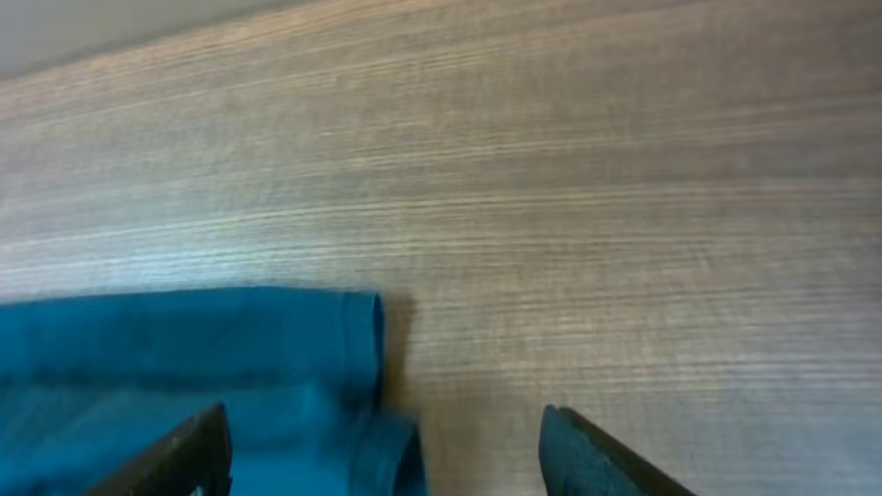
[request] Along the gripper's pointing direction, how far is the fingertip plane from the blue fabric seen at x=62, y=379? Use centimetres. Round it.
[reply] 9 centimetres.
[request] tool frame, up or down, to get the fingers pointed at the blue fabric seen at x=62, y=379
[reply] Down.
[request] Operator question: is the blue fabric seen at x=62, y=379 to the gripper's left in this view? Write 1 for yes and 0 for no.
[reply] 1
